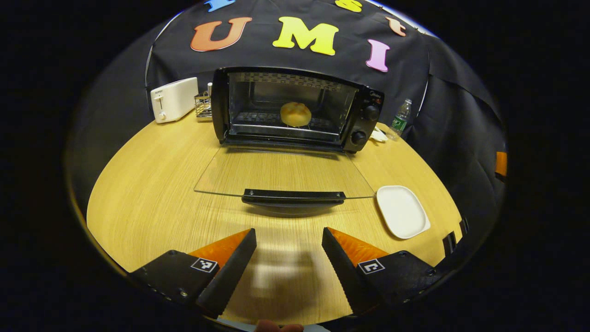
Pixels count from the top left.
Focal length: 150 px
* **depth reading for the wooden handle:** Not visible
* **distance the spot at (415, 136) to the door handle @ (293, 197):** 101.2 cm
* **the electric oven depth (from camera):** 26.4 cm
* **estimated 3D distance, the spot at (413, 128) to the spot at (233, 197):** 109.3 cm
